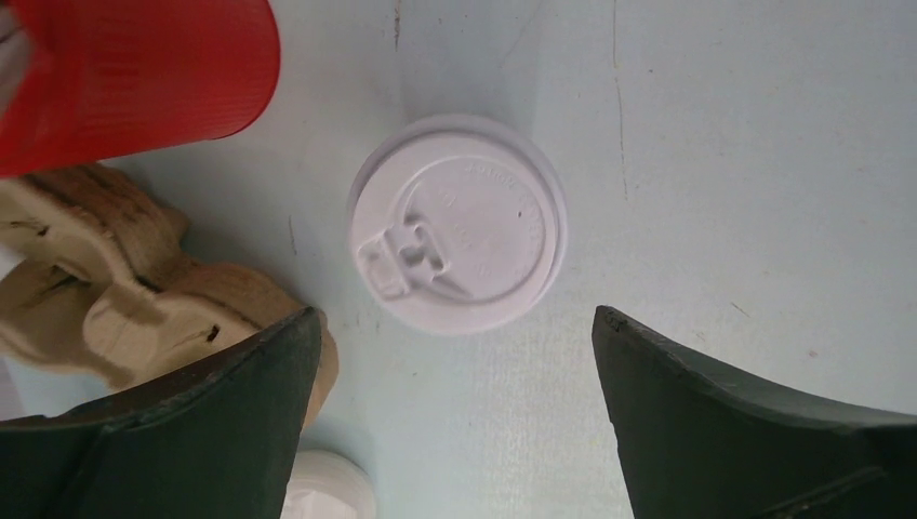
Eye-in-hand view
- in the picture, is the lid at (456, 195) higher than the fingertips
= yes
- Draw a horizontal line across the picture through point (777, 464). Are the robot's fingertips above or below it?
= above
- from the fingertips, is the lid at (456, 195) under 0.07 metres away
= yes
